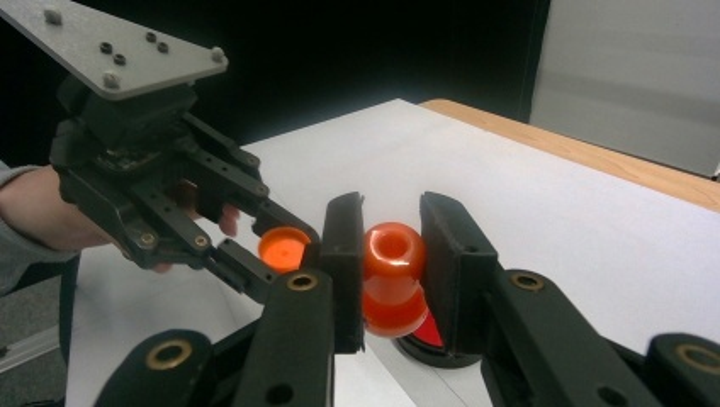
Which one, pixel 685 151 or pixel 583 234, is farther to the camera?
pixel 685 151

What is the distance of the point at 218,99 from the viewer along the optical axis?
684mm

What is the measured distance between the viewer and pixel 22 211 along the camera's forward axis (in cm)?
19.7

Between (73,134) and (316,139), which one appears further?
(316,139)

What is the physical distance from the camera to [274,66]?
0.774 m

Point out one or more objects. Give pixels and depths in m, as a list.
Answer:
- orange bottle (393,278): 0.087 m

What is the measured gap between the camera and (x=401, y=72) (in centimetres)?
100.6

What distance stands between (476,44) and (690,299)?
1.114 m

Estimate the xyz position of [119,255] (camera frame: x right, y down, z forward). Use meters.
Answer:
(-0.228, 0.050, 0.349)

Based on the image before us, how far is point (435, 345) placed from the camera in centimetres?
22.4

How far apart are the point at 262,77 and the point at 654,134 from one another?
1481 mm

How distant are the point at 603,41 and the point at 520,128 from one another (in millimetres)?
1215

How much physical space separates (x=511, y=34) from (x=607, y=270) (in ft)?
3.954

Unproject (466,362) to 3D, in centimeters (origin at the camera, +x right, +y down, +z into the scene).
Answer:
(6.4, 9.6, 22.0)

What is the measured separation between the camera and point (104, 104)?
0.497 ft

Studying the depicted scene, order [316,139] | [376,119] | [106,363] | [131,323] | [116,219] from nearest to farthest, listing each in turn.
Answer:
[116,219] < [106,363] < [131,323] < [316,139] < [376,119]

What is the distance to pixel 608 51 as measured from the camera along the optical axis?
4.623 feet

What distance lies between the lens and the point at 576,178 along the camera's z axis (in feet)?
1.275
